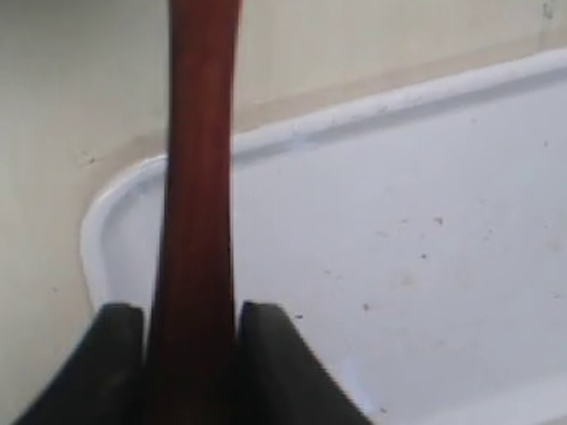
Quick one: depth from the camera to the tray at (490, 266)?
It's roughly 0.329 meters from the lens.
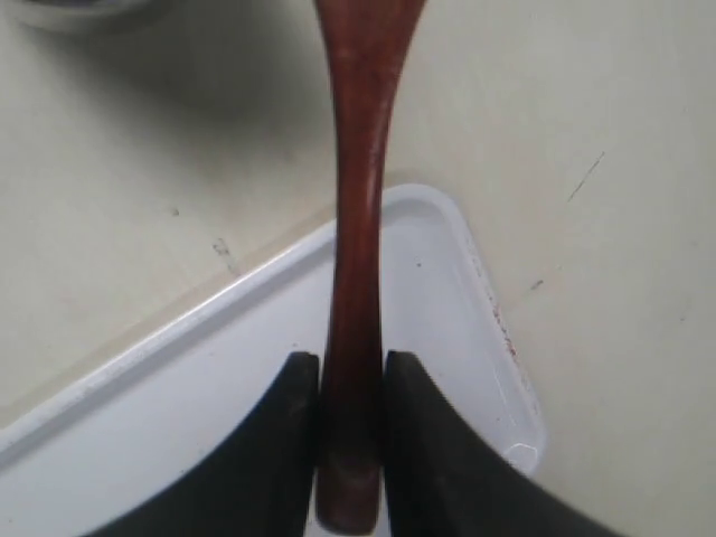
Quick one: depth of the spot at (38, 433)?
It's roughly 0.199 meters from the lens.
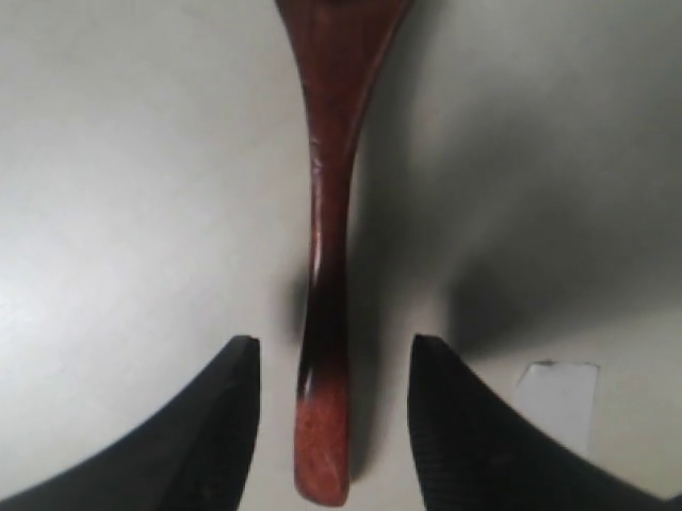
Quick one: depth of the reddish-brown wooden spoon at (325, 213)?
It's roughly 0.109 meters from the lens.
